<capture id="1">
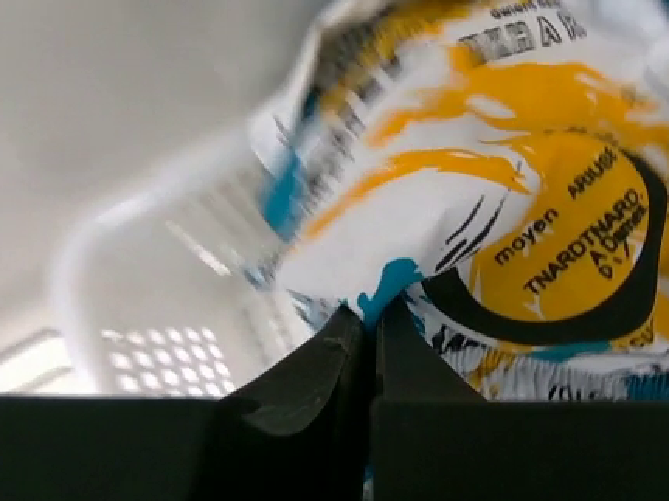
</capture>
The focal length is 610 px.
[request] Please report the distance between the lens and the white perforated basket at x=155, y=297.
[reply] 11.7 inches
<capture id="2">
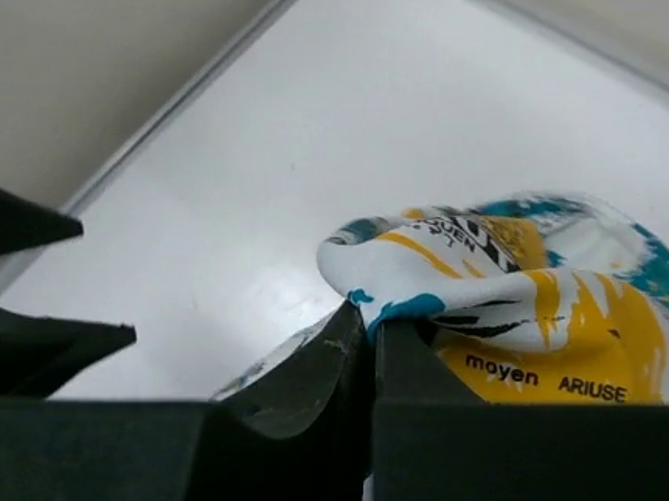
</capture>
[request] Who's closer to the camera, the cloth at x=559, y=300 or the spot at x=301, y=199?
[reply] the cloth at x=559, y=300
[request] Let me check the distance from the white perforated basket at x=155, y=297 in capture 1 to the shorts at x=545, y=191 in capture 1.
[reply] 8.3 inches
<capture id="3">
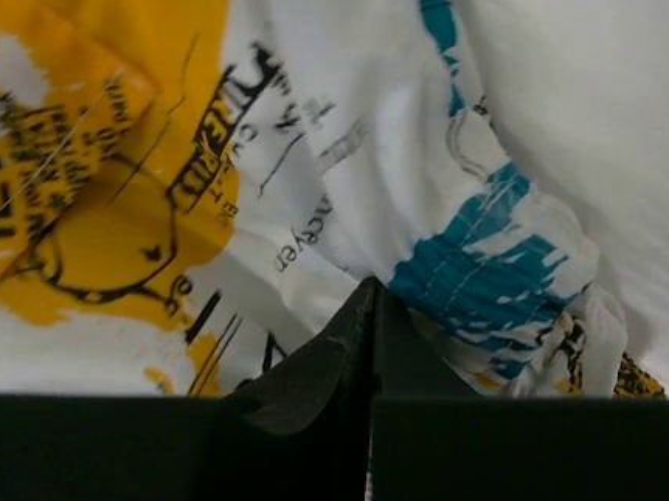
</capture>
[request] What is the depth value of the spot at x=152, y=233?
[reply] 5.9 inches
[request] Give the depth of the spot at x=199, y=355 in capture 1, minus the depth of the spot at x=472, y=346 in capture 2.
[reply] 7.2 inches
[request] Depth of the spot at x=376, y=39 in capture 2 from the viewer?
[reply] 27.4 inches
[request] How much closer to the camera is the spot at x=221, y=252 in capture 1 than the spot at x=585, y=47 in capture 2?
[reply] 12.2 inches
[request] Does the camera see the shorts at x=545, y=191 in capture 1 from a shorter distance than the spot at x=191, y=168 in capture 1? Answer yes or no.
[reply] yes
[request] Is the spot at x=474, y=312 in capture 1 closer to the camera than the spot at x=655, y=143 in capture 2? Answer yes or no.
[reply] yes
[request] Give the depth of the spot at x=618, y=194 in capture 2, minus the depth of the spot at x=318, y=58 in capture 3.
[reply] 17.6 inches
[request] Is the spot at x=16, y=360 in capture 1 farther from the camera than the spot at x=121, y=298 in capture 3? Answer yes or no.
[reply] yes
